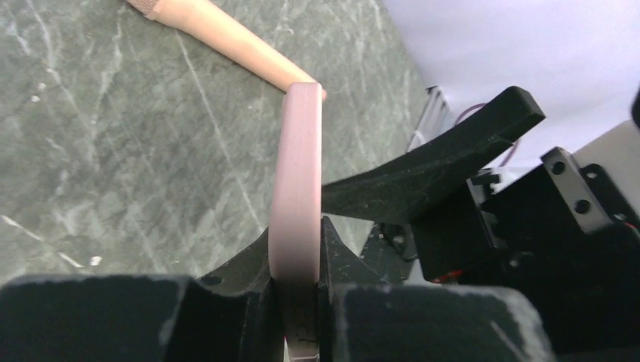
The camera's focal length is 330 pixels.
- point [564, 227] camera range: 136 mm
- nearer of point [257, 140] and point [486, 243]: Point [486, 243]
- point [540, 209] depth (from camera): 149 mm
